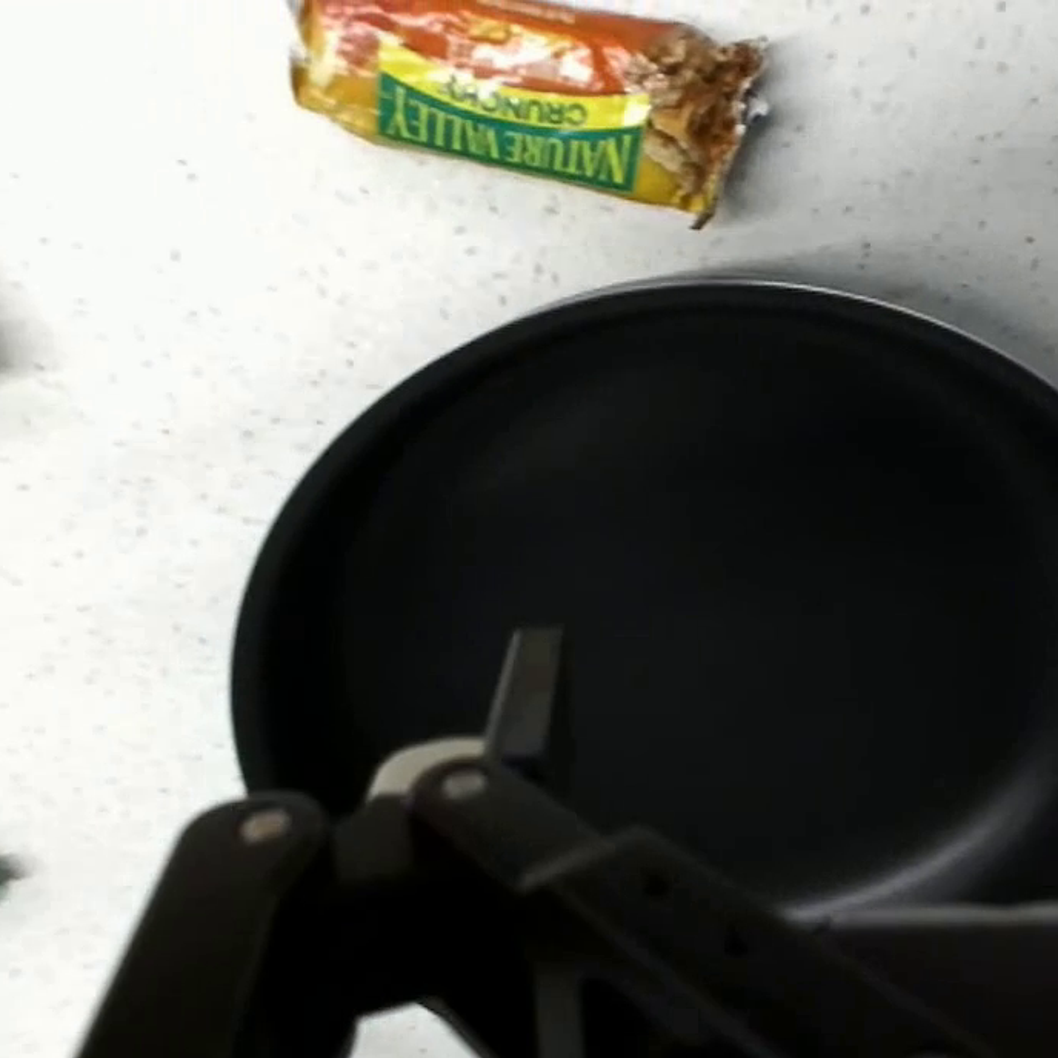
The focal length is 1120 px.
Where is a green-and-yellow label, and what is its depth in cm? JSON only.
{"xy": [543, 133], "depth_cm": 27.9}
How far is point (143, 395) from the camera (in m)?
0.341
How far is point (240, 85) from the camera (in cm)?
30.0
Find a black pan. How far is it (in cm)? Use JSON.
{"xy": [734, 474], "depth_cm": 34.5}
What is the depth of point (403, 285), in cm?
32.4
